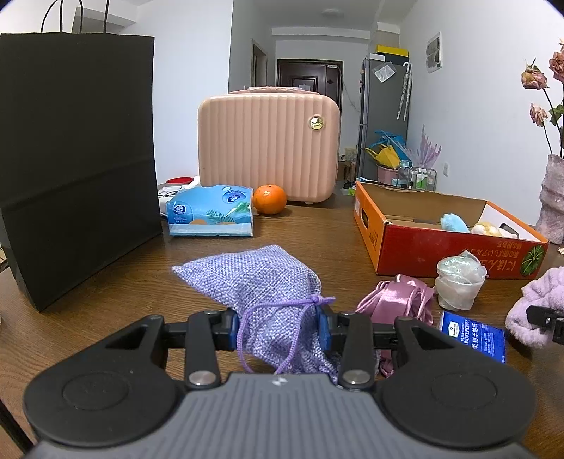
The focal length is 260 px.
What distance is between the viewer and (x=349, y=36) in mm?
3379

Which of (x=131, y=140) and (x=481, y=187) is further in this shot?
(x=481, y=187)

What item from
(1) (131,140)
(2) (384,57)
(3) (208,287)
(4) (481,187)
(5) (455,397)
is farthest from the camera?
(2) (384,57)

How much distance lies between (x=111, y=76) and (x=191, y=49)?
2.802 metres

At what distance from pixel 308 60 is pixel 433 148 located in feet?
10.522

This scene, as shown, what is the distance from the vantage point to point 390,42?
268.2 cm

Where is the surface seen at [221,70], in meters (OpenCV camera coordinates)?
(-0.612, -1.727, 2.305)

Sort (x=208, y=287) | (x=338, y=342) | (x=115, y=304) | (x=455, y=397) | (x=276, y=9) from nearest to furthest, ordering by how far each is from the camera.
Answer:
(x=455, y=397) < (x=338, y=342) < (x=208, y=287) < (x=115, y=304) < (x=276, y=9)

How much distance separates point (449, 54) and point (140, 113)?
2179 millimetres

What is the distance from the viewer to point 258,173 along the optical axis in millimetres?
541

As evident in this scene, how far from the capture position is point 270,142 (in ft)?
1.677

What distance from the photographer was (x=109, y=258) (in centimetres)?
31.2

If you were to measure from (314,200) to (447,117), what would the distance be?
1.808 metres

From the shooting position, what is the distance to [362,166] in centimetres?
295.8

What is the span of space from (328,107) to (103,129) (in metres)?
0.397

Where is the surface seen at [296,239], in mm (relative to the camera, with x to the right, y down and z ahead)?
(25, 5, 407)

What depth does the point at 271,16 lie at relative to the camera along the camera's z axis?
3.031 m

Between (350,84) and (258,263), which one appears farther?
(350,84)

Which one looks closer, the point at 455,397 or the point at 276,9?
the point at 455,397

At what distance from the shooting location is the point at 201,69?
2.324 m

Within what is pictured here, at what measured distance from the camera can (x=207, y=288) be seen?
0.129m

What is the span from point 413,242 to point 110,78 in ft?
1.435

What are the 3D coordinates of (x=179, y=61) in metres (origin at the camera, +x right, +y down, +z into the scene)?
(-1.122, -1.937, 2.301)
